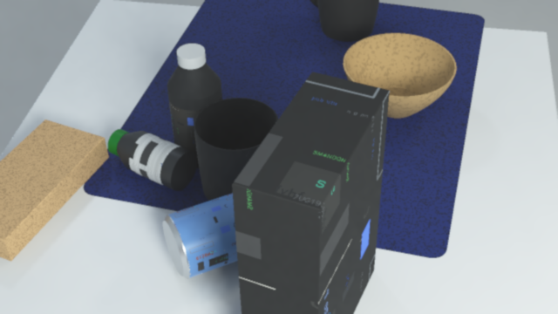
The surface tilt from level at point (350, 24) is 83°.
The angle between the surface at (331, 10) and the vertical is 4°.
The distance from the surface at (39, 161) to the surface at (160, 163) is 13.9 cm.
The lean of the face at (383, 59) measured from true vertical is 34°.
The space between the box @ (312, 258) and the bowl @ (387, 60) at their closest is 20.3 cm.
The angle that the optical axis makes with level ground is 41°.
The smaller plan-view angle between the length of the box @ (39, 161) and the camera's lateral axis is 65°.
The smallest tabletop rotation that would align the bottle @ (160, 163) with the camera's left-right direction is 33°.
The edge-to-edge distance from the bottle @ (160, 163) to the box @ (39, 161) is 0.8 cm.
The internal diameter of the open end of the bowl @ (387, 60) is 13.1 cm.
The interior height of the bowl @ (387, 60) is 5.7 cm.
